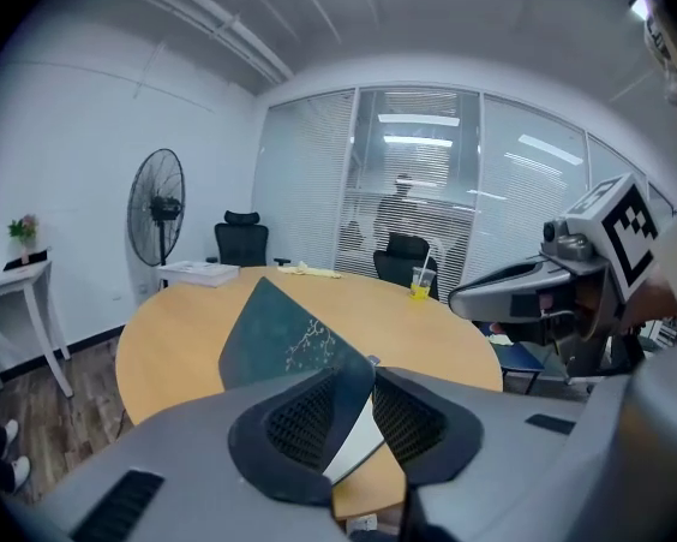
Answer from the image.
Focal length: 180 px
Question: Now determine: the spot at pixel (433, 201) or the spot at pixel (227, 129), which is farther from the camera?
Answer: the spot at pixel (227, 129)

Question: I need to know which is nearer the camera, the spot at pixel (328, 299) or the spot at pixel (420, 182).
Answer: the spot at pixel (328, 299)

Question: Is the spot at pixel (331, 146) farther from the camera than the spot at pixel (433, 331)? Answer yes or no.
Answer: yes

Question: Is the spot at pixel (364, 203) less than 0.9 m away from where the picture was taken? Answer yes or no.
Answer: no

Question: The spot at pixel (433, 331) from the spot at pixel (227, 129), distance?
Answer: 2.49 m

